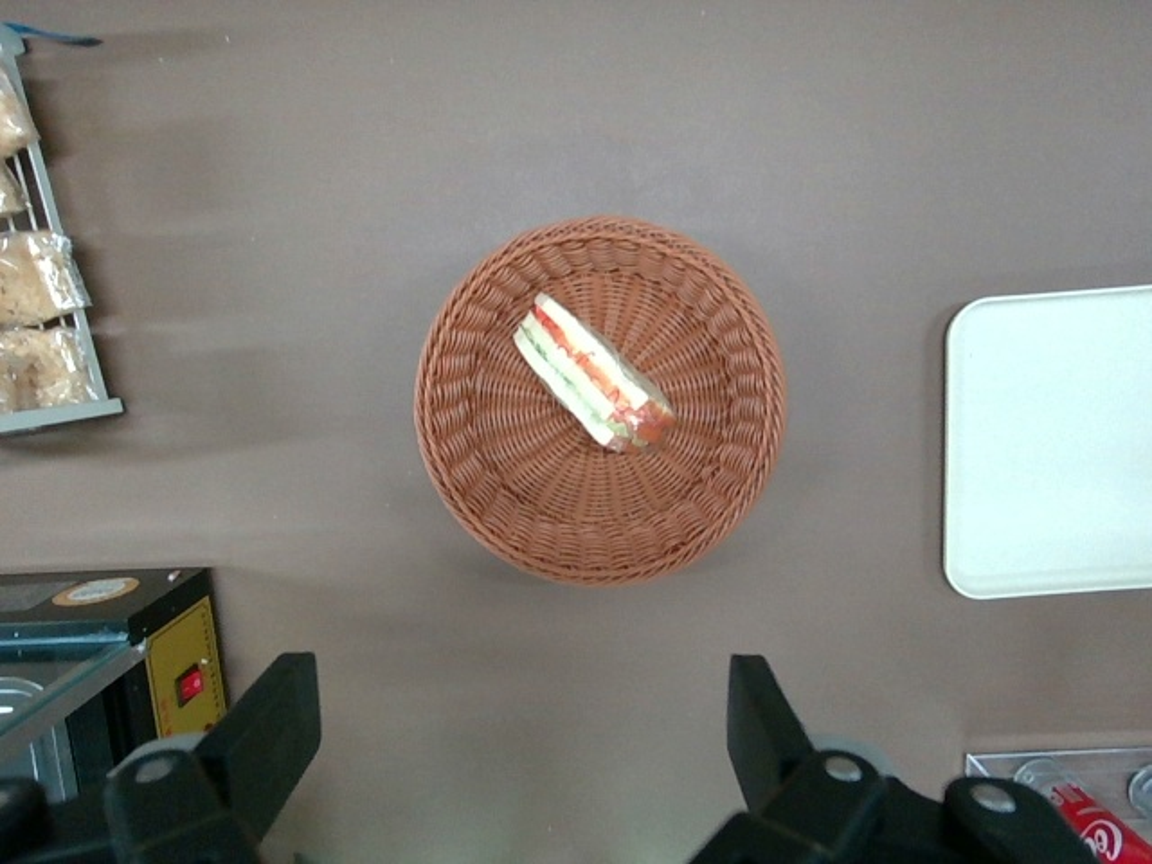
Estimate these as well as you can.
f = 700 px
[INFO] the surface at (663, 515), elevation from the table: 2 centimetres
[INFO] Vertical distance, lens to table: 61 centimetres
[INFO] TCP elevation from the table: 45 centimetres
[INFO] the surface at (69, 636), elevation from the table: 12 centimetres
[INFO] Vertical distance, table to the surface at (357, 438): 0 centimetres
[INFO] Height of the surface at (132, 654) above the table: 12 centimetres
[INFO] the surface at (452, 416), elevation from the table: 3 centimetres
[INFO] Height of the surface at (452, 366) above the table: 4 centimetres
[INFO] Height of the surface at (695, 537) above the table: 5 centimetres
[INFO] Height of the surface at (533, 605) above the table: 0 centimetres
